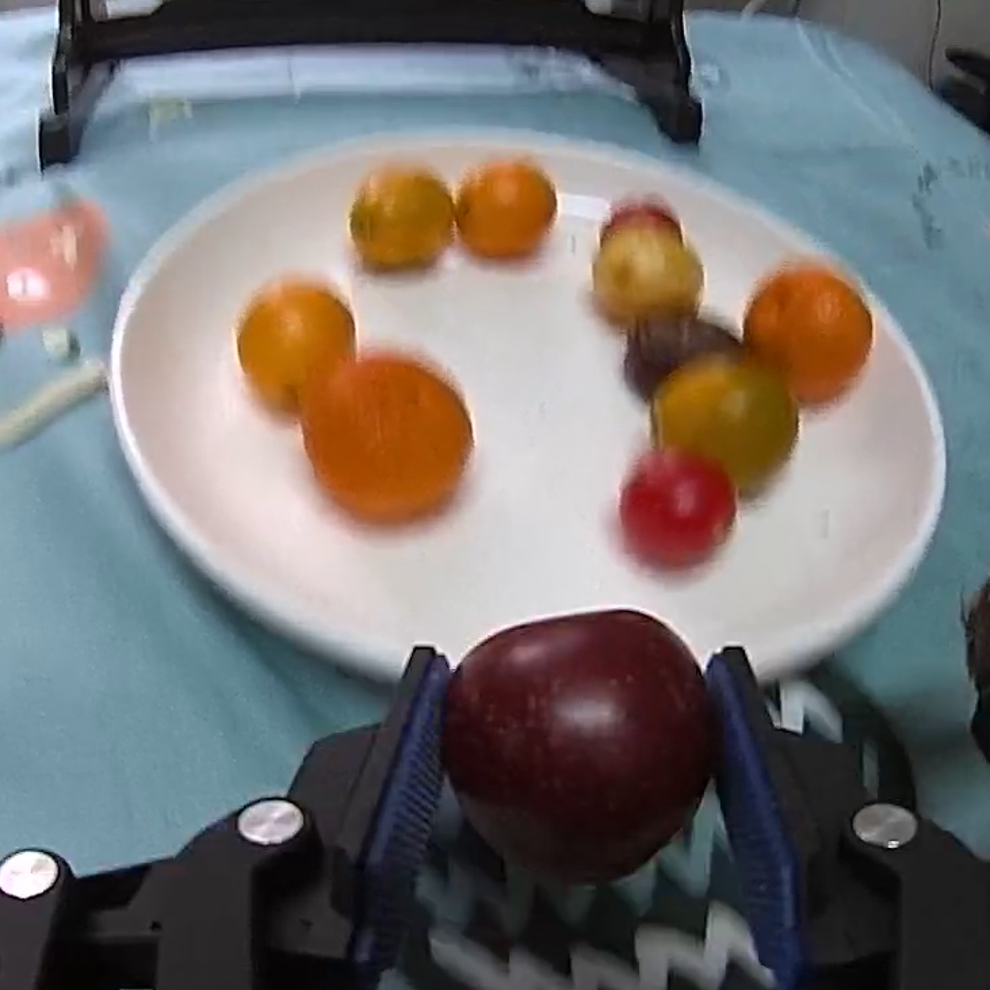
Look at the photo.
1. Grasp planning: width of the red tomato near 676,503?
around 3.0 cm
2. Given the black stand near 638,38 and the white plate near 841,527, return the one farther from the camera.
the black stand
3. Measure the straight-line distance from the red tomato near 676,503 to the black stand near 638,38.
around 37.4 cm
